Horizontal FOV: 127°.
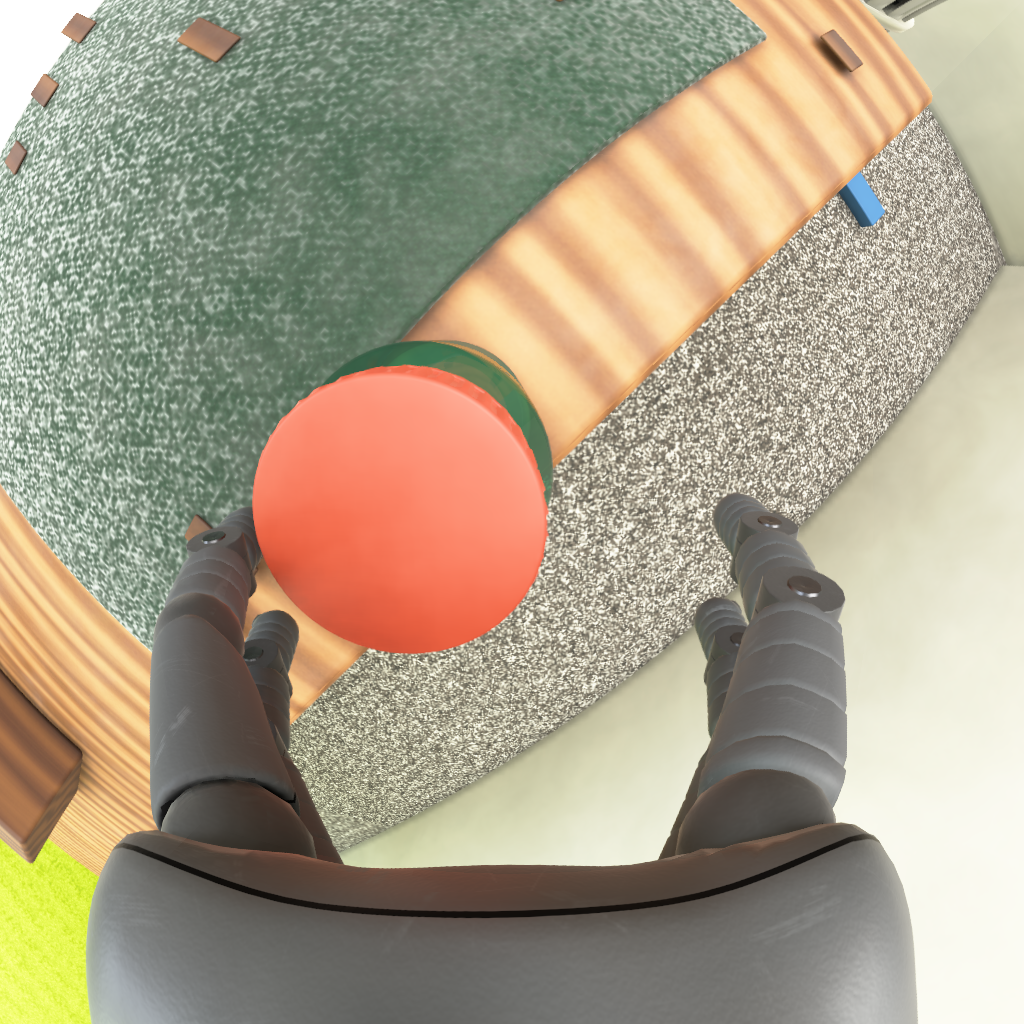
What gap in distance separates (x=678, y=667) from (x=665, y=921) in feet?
3.949

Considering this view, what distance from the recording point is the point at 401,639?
0.107 meters

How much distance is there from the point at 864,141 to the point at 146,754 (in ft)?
2.551

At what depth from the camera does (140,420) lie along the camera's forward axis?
200 mm

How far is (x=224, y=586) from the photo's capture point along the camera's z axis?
82 millimetres

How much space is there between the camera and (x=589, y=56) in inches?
5.66

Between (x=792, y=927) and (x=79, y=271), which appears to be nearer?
(x=792, y=927)

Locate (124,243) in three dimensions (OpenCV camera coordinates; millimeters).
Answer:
(-217, -151, 161)

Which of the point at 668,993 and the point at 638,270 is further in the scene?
the point at 638,270

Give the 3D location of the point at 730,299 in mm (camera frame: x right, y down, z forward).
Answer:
(475, -462, 851)

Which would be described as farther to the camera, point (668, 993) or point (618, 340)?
point (618, 340)

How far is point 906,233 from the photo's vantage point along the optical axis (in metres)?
0.759

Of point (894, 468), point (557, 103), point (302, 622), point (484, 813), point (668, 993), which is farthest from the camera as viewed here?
point (484, 813)

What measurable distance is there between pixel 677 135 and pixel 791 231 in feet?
0.264

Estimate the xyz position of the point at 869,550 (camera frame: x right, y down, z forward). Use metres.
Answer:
(0.812, 0.087, 0.824)

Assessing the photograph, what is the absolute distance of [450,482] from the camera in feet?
0.307

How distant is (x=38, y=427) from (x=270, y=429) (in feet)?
0.676

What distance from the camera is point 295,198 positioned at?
166 millimetres

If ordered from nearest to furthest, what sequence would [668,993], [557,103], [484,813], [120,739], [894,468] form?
[668,993], [557,103], [120,739], [894,468], [484,813]

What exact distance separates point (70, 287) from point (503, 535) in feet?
1.021

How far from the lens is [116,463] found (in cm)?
20.7

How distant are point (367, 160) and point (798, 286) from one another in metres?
1.056

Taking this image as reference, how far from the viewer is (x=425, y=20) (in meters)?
0.132
